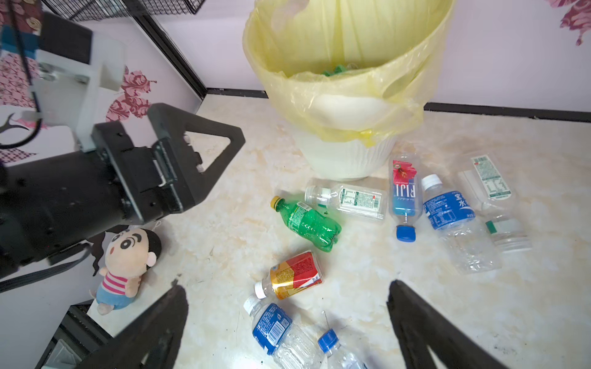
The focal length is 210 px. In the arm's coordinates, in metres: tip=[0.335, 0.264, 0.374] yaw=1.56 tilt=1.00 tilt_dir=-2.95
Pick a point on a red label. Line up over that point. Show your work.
Red label: pixel (298, 273)
Where the gripper would land: (340, 295)
Offset right in the picture ≈ -0.066 m
Offset up in the picture ≈ 0.032 m
Picture right, in the arm's axes = (cos(yaw), sin(yaw)) = (cos(1.56), sin(1.56)) = (0.011, 1.000)
Picture up, in the arm's axes = (-sin(yaw), cos(yaw)) = (-1.000, 0.011)
Move = offset right × picture right + offset up × picture up = -0.066 × (0.011, 1.000) + 0.032 × (-1.000, 0.011) = (-0.033, -0.066) m
Goal = tip + move = (0.335, 0.264) + (-0.033, -0.066) = (0.302, 0.198) m
Length of the move = √((-0.033)² + (-0.066)²) = 0.074 m
Lined up before moving (within 0.02 m)? 0.074 ≥ 0.02, so no
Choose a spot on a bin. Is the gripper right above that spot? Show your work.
Bin: pixel (348, 150)
Where the gripper would land: (340, 295)
Offset right in the picture ≈ 0.050 m
Offset up in the picture ≈ 0.200 m
Picture right, in the arm's axes = (cos(yaw), sin(yaw)) = (cos(1.56), sin(1.56)) = (0.011, 1.000)
Picture up, in the arm's axes = (-sin(yaw), cos(yaw)) = (-1.000, 0.011)
Move = offset right × picture right + offset up × picture up = 0.050 × (0.011, 1.000) + 0.200 × (-1.000, 0.011) = (-0.199, 0.052) m
Goal = tip + move = (0.335, 0.264) + (-0.199, 0.052) = (0.136, 0.316) m
Length of the move = √((-0.199)² + 0.052²) = 0.206 m
Lined up (within 0.02 m)? 0.206 ≥ 0.02, so no
